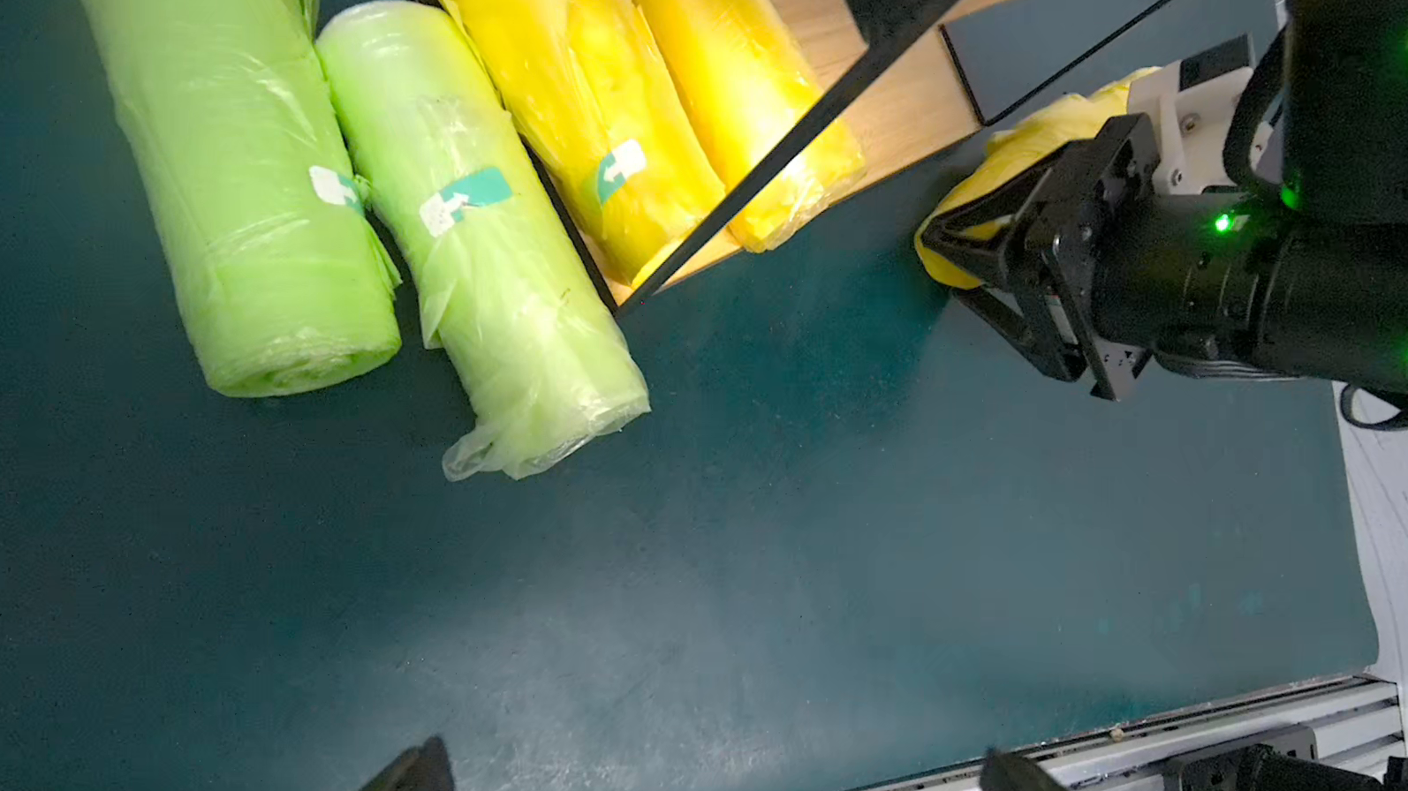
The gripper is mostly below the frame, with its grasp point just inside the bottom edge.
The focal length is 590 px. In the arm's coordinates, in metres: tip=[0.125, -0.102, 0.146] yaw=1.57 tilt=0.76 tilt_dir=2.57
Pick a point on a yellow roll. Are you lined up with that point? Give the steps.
Yellow roll: pixel (740, 69)
Spot straight below the gripper: (544, 650)
Error right in the picture ≈ 0.049 m
Error up in the picture ≈ 0.193 m
Picture right, in the arm's axes = (cos(yaw), sin(yaw)) = (cos(1.57), sin(1.57)) = (0.001, 1.000)
Picture up, in the arm's axes = (-sin(yaw), cos(yaw)) = (-1.000, 0.001)
Move = error right * picture right + error up * picture up = 0.049 * (0.001, 1.000) + 0.193 * (-1.000, 0.001) = (-0.193, 0.049) m
New position = tip + move = (0.125, -0.102) + (-0.193, 0.049) = (-0.068, -0.053) m
Length of the move = sqrt((-0.193)^2 + 0.049^2) = 0.199 m
Lined up (within 0.02 m)? 0.199 >= 0.02, so no
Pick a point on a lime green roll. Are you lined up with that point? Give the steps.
Lime green roll: pixel (223, 102)
Spot straight below the gripper: (544, 650)
Error right in the picture ≈ -0.096 m
Error up in the picture ≈ 0.143 m
Picture right, in the arm's axes = (cos(yaw), sin(yaw)) = (cos(1.57), sin(1.57)) = (0.001, 1.000)
Picture up, in the arm's axes = (-sin(yaw), cos(yaw)) = (-1.000, 0.001)
Move = error right * picture right + error up * picture up = -0.096 * (0.001, 1.000) + 0.143 * (-1.000, 0.001) = (-0.143, -0.096) m
New position = tip + move = (0.125, -0.102) + (-0.143, -0.096) = (-0.018, -0.198) m
Length of the move = sqrt((-0.143)^2 + (-0.096)^2) = 0.172 m
Lined up (within 0.02 m)? 0.172 >= 0.02, so no
